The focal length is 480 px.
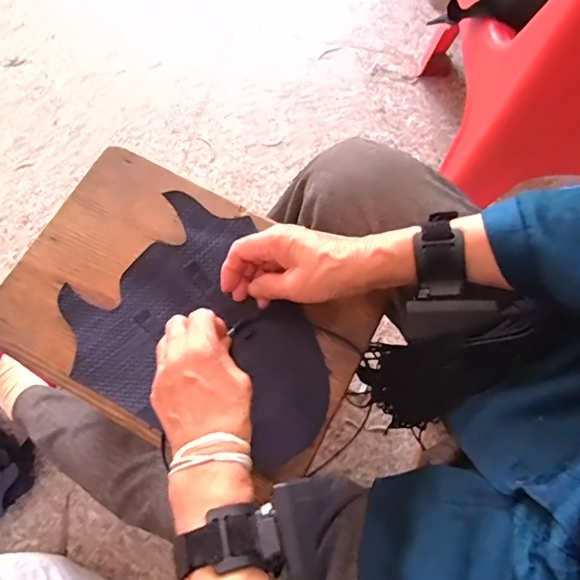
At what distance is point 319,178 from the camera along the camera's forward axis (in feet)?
1.451

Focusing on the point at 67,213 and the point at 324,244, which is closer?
the point at 324,244

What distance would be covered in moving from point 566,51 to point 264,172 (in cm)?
55.3

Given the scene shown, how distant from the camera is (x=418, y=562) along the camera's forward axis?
379mm

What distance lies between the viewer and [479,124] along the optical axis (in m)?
0.723

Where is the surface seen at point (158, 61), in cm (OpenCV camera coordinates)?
(-28.3, -49.7, 101.1)

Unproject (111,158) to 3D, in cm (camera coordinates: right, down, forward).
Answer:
(-18.6, -13.9, 49.5)

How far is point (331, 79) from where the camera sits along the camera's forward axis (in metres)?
1.004

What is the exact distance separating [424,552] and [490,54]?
626mm

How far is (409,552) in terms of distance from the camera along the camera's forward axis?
38.7 cm

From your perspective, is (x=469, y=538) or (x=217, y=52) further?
(x=217, y=52)

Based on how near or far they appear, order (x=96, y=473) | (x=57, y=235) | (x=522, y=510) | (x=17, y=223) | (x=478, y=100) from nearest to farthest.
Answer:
(x=522, y=510)
(x=57, y=235)
(x=96, y=473)
(x=478, y=100)
(x=17, y=223)

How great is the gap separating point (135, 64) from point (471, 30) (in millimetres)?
687

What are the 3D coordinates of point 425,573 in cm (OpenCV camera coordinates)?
(10.4, 21.5, 37.3)

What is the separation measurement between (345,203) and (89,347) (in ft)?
0.875

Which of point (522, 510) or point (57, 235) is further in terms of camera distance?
point (57, 235)

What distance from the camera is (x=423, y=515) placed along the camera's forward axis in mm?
390

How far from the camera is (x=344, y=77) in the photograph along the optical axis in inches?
39.67

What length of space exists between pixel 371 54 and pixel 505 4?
41.2 centimetres

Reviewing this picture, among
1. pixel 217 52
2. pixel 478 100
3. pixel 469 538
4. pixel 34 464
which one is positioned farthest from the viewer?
pixel 217 52

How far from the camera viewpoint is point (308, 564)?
32.1 centimetres

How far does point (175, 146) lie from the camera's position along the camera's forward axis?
0.971m

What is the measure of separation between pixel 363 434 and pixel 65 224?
1.891 feet
